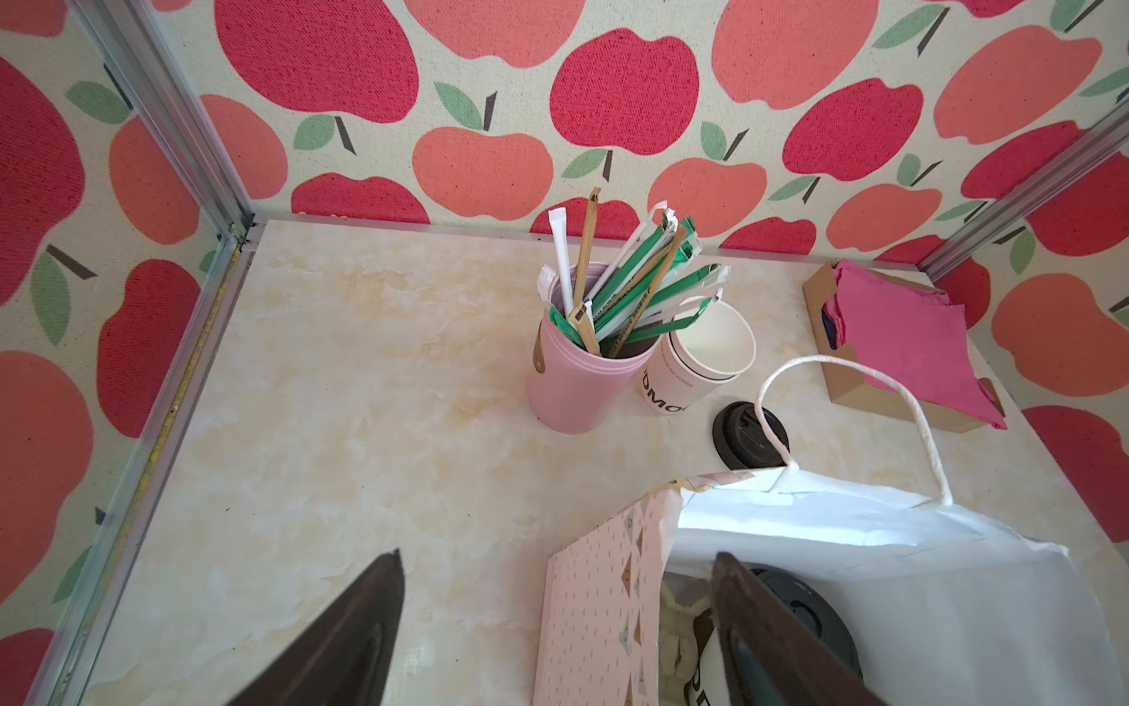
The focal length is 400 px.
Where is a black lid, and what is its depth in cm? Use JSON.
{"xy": [742, 445], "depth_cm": 45.6}
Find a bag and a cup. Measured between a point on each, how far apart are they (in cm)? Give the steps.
Bag: at (966, 606), depth ≈ 22.3 cm
Cup: at (703, 354), depth ≈ 41.8 cm
Offset across the image ≈ 14.9 cm
Depth offset = 41.8 - 22.3 = 19.5 cm
Distance = √(offset across the image² + depth offset²) = √(14.9² + 19.5²) = 24.5 cm
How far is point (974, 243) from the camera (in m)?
0.71
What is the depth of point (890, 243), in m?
0.74
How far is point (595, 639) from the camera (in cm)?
20.6
